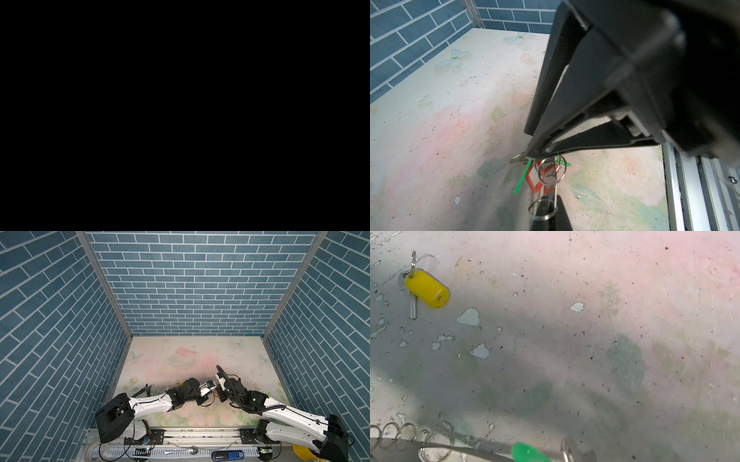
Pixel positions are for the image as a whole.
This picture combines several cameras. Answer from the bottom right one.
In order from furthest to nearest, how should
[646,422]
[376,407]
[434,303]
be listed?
[434,303] > [376,407] > [646,422]

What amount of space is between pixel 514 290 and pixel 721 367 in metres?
0.19

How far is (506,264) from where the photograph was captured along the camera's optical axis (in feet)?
0.97

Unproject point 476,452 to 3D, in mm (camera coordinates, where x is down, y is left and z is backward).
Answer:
(77, 60, -233)

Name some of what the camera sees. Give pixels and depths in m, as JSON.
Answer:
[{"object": "tabletop", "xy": [730, 301], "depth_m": 0.263}, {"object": "yellow-tagged key", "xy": [426, 290], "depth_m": 0.286}]

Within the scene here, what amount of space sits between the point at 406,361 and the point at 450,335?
43mm

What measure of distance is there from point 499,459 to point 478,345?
0.306 ft

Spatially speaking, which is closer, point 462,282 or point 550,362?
point 550,362

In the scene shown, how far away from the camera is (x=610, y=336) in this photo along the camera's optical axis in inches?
10.21

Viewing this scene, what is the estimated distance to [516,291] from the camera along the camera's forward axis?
28.4 cm

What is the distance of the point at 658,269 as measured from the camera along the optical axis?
28.1cm

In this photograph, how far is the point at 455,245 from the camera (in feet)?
1.02

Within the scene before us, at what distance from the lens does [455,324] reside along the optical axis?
27.7 centimetres

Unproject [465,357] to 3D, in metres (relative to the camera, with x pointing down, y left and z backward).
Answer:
(0.010, 0.078, -0.263)

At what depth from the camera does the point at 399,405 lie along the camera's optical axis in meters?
0.25

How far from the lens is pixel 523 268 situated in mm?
294

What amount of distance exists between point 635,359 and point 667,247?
117 mm

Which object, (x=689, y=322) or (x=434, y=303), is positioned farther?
(x=434, y=303)
